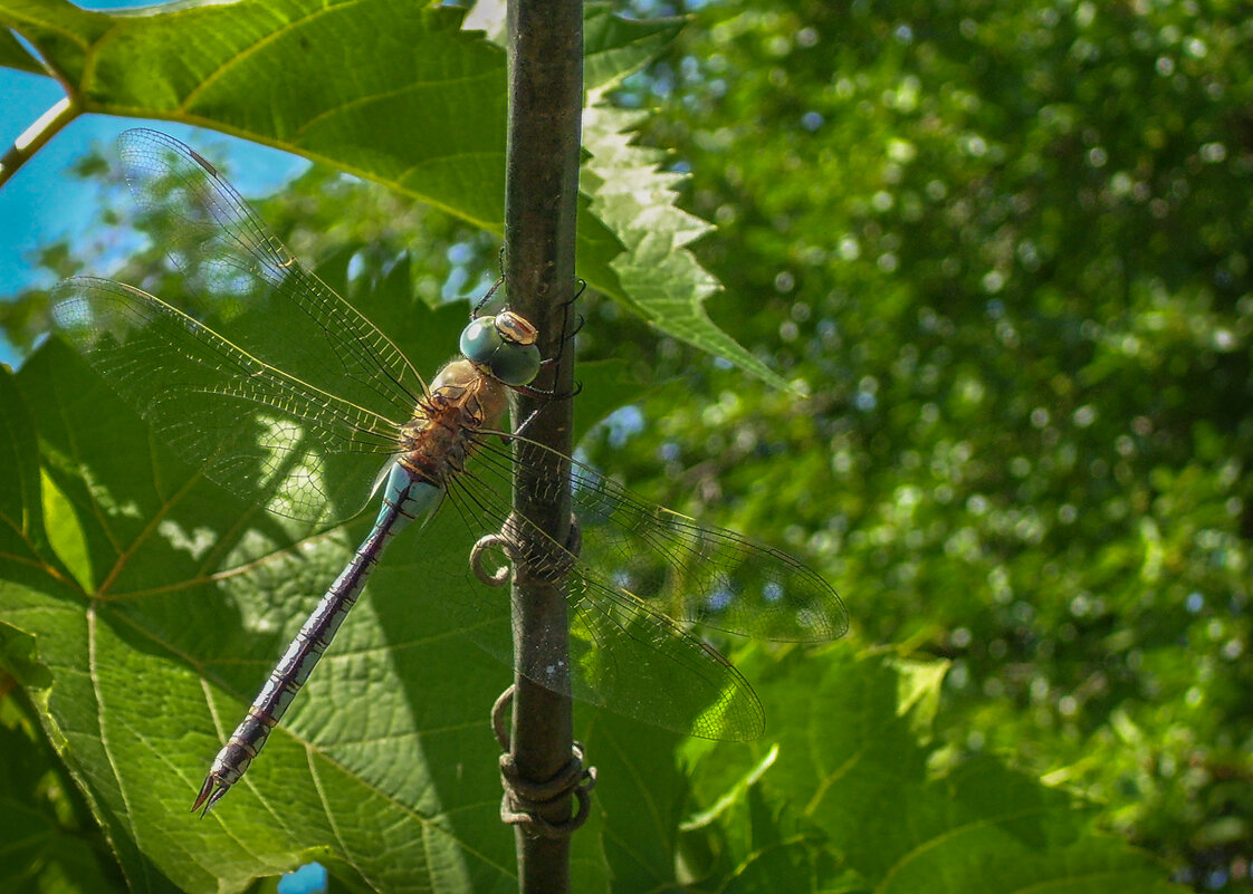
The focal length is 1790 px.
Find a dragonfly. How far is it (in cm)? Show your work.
Pixel: (429, 449)
Edge pixels: (72, 279), (761, 711)
Apparent size = sqrt((761 - 72)**2 + (711 - 279)**2) = 813 px
Real size ~ 9.3 cm
Distance from the camera = focal length * real size / apparent size = 1790 * 9.3 / 813 = 20.5 cm
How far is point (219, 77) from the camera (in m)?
0.21
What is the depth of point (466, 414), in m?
0.20
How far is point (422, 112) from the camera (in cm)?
20.6
